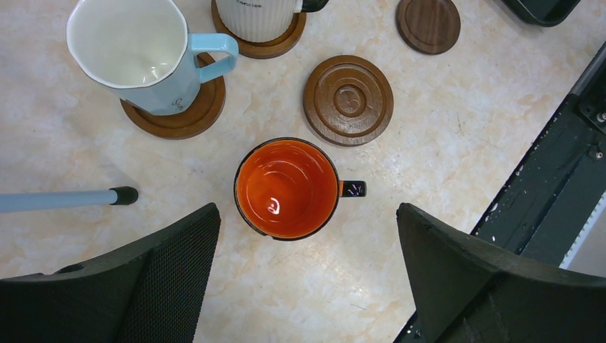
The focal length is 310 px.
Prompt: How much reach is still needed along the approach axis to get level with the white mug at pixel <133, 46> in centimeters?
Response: 19.2

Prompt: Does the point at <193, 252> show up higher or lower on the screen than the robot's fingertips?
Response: lower

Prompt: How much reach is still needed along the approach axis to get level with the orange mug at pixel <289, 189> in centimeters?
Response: 12.5

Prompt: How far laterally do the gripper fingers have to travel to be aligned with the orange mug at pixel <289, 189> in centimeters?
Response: 2.1 left

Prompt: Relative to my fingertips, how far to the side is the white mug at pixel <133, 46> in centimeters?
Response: 16.4 left

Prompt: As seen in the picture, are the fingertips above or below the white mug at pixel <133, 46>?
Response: below

